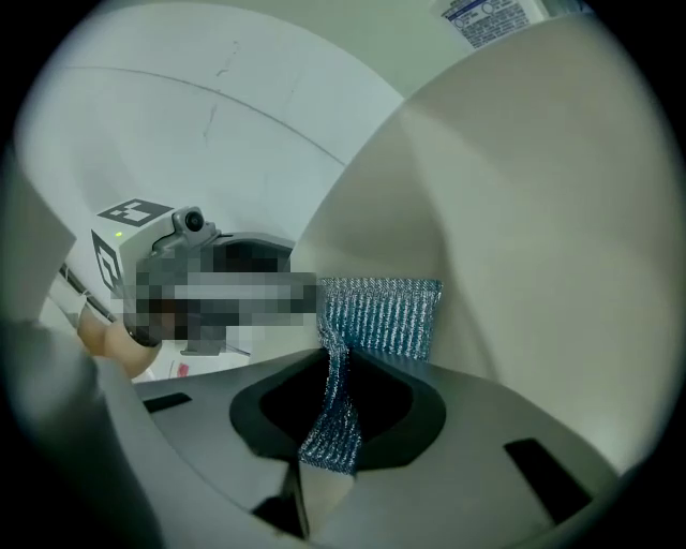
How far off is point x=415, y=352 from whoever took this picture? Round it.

It's roughly 10 cm from the lens.

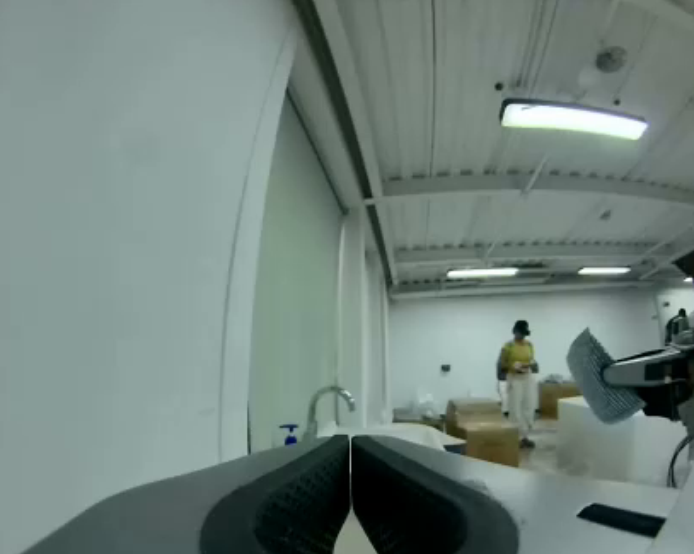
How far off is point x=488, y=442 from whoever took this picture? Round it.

It's roughly 191 cm from the lens.

